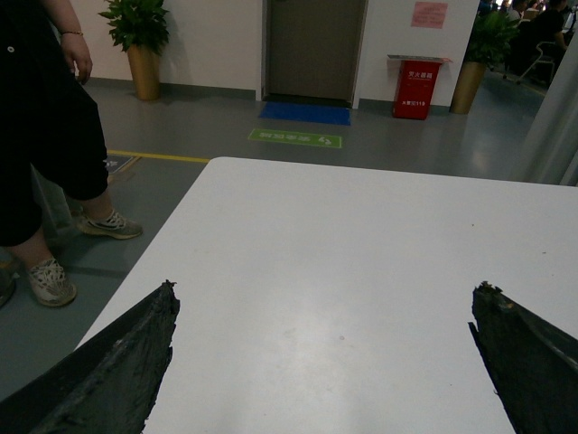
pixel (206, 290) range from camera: 16.1 in
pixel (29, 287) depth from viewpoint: 49.5 in
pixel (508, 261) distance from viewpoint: 19.3 in
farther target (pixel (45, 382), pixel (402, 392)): Pixel (402, 392)
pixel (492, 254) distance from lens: 19.8 in
